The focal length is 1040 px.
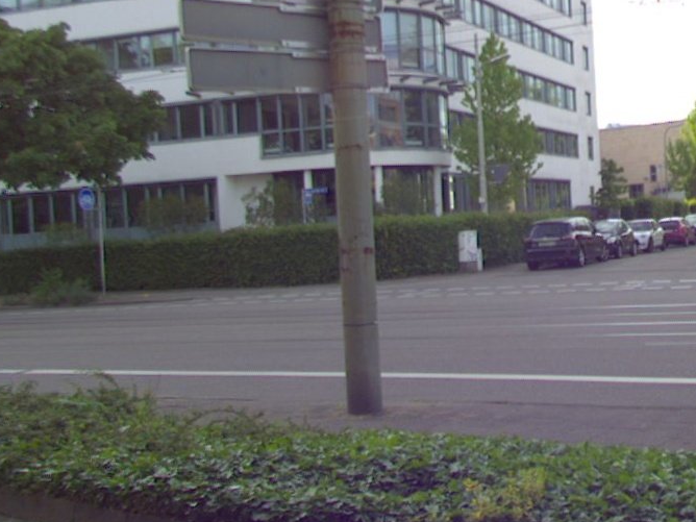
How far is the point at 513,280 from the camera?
103 feet

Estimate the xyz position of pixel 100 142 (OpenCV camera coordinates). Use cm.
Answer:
(-698, -338, 3241)

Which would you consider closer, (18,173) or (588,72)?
(18,173)

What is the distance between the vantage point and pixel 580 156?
69330 mm

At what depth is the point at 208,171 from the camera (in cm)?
4491

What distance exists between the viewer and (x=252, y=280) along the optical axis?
34153 millimetres

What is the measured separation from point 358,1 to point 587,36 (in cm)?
6566

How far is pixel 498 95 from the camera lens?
4144cm

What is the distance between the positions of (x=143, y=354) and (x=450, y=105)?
35734mm

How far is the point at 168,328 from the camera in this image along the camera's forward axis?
2290 cm

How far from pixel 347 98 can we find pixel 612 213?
1876 inches

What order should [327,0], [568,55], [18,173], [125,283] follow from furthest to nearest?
[568,55] → [125,283] → [18,173] → [327,0]

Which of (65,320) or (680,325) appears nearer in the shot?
(680,325)

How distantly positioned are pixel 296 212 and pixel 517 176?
28.9 ft

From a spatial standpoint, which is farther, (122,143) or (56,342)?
(122,143)

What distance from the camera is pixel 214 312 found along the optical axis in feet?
87.5

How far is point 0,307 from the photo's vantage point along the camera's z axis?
34210 millimetres

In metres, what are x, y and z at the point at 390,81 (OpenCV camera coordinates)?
(0.41, -1.68, 10.11)

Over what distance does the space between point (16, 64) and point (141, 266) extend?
734 centimetres

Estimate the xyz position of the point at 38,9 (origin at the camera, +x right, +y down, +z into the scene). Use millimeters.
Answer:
(-13167, -10696, 49053)

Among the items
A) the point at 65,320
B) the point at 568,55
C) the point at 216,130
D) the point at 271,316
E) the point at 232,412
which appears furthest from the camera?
the point at 568,55

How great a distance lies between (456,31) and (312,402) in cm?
4346

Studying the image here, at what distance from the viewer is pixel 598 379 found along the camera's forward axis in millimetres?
11121
